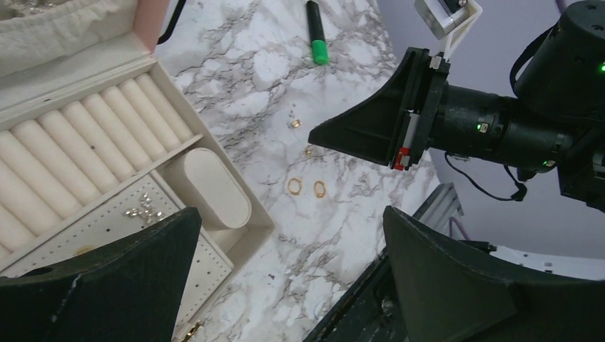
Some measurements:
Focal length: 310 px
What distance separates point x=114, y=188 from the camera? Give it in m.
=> 0.198 m.
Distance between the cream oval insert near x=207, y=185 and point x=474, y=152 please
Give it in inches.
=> 8.6 in.
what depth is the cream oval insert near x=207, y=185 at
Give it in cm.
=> 23.4 cm.
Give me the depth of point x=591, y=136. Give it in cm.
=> 22.6 cm.
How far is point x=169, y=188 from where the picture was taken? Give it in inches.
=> 8.8 in.
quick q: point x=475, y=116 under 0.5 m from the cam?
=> Yes.
